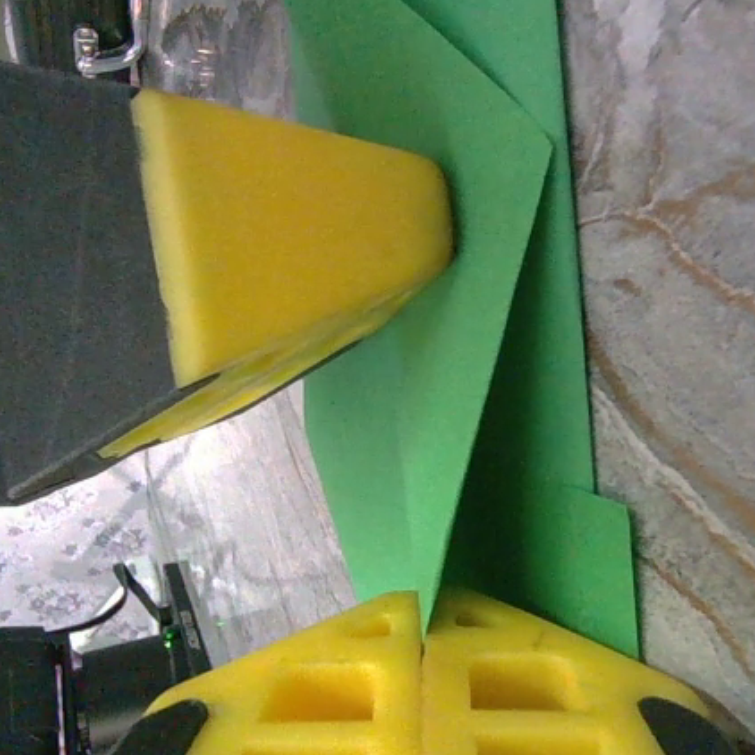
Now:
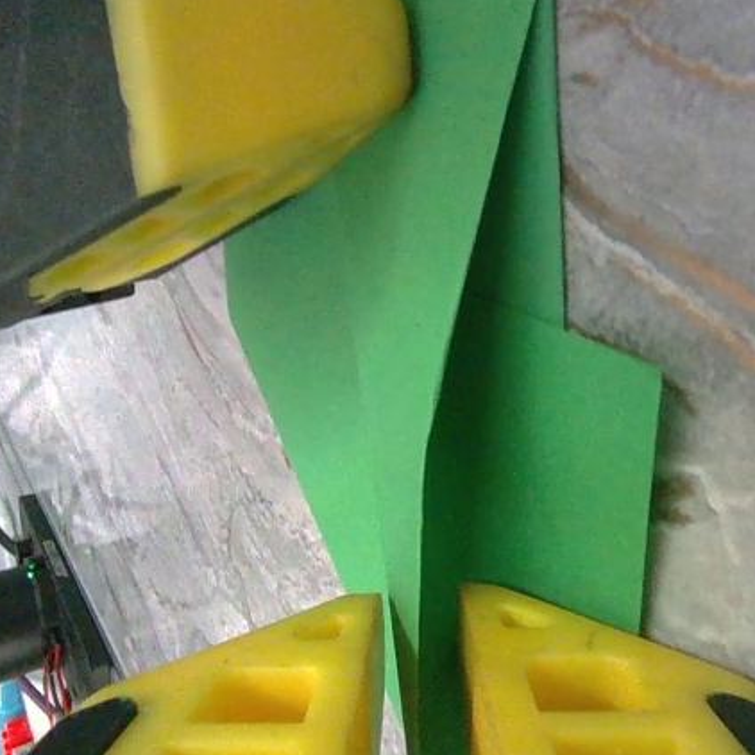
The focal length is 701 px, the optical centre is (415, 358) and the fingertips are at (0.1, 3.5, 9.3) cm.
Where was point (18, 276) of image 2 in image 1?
[80, 454]
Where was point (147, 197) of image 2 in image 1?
[186, 387]
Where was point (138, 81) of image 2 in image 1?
[175, 283]
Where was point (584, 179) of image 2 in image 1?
[630, 390]
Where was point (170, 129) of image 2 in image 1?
[204, 325]
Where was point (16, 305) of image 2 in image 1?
[89, 466]
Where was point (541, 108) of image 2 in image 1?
[566, 301]
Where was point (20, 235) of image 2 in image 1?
[79, 420]
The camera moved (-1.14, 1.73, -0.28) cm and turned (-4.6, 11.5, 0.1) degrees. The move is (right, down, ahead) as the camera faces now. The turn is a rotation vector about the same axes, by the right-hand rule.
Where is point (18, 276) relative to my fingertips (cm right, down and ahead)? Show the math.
In image 1: (80, 454)
Lens distortion: small
Corrected for the turn = (80, 454) rotated by (4.6, -11.5, -0.1) degrees = (-110, 406)
Parallax in y = 406 - 276 = 130 px
Pixels from centre = 406 - 358 = 48 px
Depth = (focal length * move down - pixels from centre * move ahead) / parallax = (701 * 1.73 - 48 * (-0.28)) / 130 = (1212.73 - (-13.44)) / 130 = 1226.17 / 130 = 9.4 cm
Right of the camera = (x - centre x) * depth / focal length = (18 - 415) * 9.4 / 701 = -5.3 cm
Down from the camera = (y - centre y) * depth / focal length = (276 - 358) * 9.4 / 701 = -1.1 cm
Offset = (right, down, depth) - fingertips = (-5.3, -1.1, 9.4) - (0.1, 3.5, 9.3) = (-5.4, -4.6, 0.1) cm
Is that point where the fingertips would close? no
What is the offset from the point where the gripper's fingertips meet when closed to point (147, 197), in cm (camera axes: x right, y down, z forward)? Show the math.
In image 1: (186, 387)
Lens distortion: small
Corrected for the turn = (186, 387) rotated by (4.6, -11.5, -0.1) degrees = (17, 331)
Parallax in y = 331 - 197 = 134 px
Pixels from centre = 331 - 358 = -27 px
Depth = (focal length * move down - pixels from centre * move ahead) / parallax = (701 * 1.73 - (-27) * (-0.28)) / 134 = (1212.73 - 7.56) / 134 = 1205.17 / 134 = 9.0 cm
Right of the camera = (x - centre x) * depth / focal length = (147 - 415) * 9.0 / 701 = -3.4 cm
Down from the camera = (y - centre y) * depth / focal length = (197 - 358) * 9.0 / 701 = -2.1 cm
Offset = (right, down, depth) - fingertips = (-3.4, -2.1, 9.0) - (0.1, 3.5, 9.3) = (-3.5, -5.6, -0.3) cm
Is that point where the fingertips would close? no
